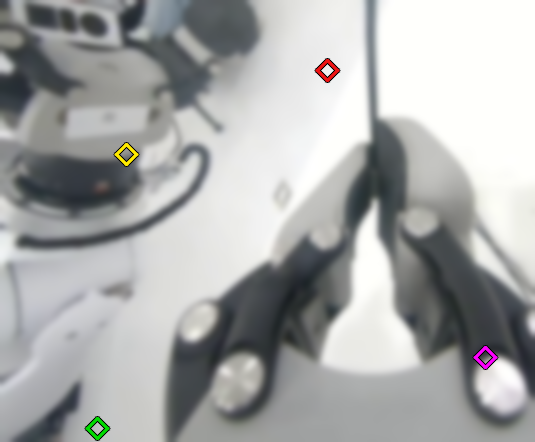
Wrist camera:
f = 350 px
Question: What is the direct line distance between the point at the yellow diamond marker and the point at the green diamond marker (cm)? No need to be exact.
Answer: 406

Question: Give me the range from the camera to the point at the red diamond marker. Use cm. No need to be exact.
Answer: 155

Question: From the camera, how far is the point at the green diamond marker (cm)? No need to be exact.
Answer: 378

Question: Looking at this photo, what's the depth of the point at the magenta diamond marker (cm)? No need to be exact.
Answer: 6

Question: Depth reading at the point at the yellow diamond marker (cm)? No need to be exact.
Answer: 24

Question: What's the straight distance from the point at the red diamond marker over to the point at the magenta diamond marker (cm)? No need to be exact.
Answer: 169

